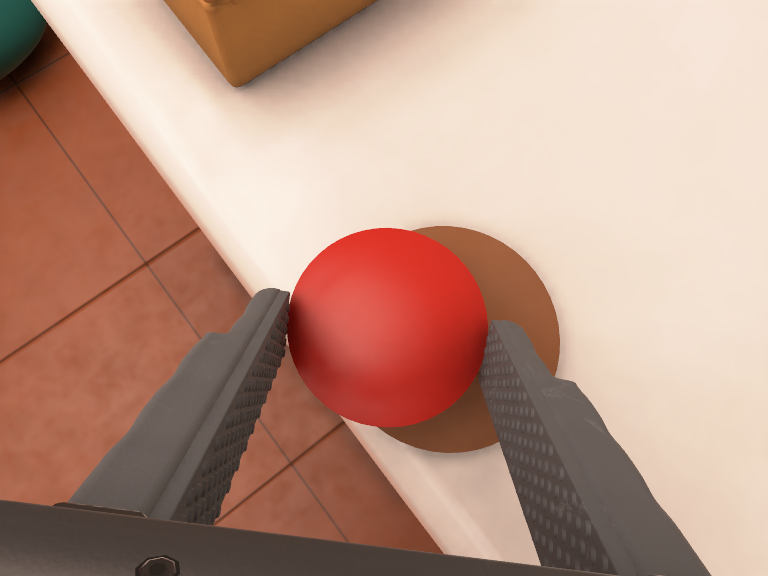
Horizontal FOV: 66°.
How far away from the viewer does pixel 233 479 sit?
1.048 m

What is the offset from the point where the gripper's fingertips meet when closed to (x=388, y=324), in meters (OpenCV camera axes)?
(0.001, -0.005, -0.007)

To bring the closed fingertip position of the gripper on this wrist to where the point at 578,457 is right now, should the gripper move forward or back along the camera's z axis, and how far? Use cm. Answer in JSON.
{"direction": "back", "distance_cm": 8.4}

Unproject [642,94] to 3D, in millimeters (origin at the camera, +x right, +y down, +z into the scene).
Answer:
(130, -97, 299)

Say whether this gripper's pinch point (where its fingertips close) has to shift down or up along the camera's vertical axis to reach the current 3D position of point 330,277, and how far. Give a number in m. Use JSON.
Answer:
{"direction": "up", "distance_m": 0.021}

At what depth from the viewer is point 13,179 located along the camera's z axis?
3.735 feet

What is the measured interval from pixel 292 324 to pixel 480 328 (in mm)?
65

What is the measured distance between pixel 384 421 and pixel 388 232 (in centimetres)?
6.6

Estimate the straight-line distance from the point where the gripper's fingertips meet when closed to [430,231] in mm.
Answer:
78

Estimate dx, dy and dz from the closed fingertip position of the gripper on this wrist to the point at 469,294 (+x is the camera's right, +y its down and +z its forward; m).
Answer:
(0.029, -0.015, 0.001)

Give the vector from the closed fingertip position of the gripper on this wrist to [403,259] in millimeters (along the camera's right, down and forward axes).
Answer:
(6, -27, 0)

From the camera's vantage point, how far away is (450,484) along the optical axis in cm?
25.2

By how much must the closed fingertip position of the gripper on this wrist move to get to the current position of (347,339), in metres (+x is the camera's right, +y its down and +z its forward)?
(-0.013, 0.000, -0.009)

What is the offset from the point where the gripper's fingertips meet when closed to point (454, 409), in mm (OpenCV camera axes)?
(29, 35, 45)

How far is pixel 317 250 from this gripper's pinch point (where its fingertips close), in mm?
78

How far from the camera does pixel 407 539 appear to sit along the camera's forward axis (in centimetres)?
104.6

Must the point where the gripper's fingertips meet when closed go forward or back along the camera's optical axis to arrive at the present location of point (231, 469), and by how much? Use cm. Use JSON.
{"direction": "back", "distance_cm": 7.5}

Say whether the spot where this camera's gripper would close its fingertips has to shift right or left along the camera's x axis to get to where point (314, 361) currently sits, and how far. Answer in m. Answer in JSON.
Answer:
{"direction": "left", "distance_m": 0.024}

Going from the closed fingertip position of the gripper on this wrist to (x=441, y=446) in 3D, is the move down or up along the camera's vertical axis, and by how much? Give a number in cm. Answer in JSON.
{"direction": "down", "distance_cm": 4.9}

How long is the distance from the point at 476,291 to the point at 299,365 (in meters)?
0.067
